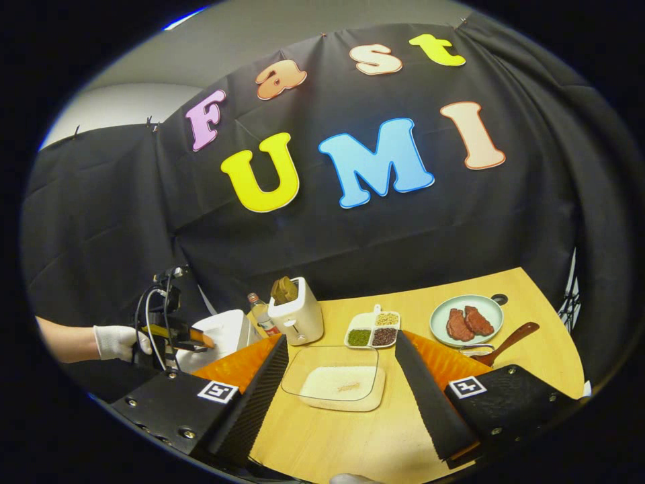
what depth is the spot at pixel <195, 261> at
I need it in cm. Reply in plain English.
I'd say 96.7 cm.
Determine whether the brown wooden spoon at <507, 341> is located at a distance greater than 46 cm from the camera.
no
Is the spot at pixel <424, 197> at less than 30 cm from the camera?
no
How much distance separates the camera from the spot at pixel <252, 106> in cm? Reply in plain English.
Somewhere near 68.7 cm.
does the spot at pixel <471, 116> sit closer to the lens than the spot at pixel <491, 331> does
no
